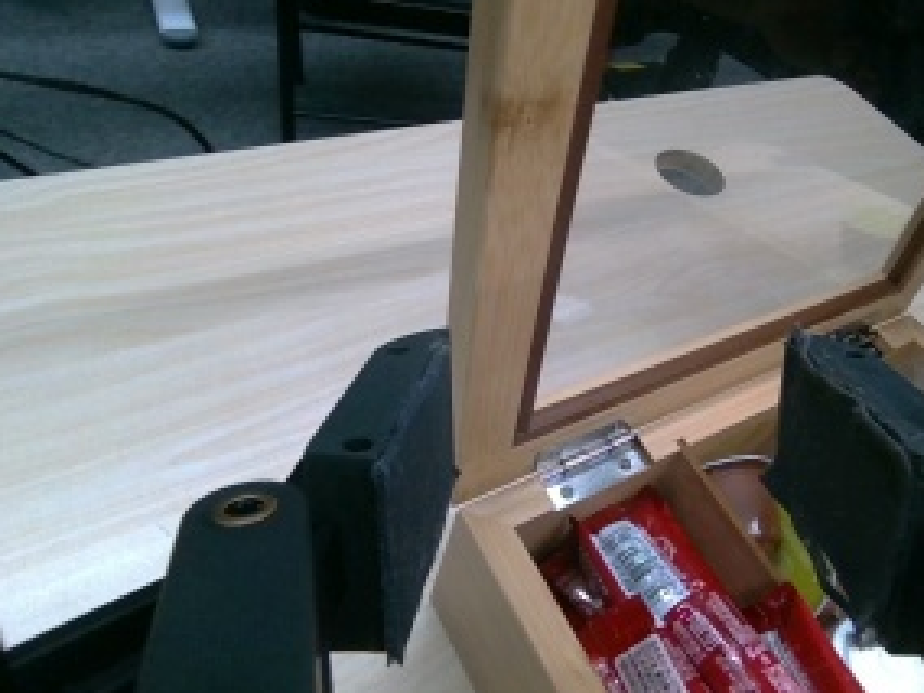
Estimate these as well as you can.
Does a 0.008 m opening suffice to grasp the metal hinge seen at (x=600, y=457) across its width?
(A) No (B) Yes
(A) No
The metal hinge seen at (x=600, y=457) is how far from the camera?
(A) 0.228 m (B) 0.100 m (C) 0.151 m
(A) 0.228 m
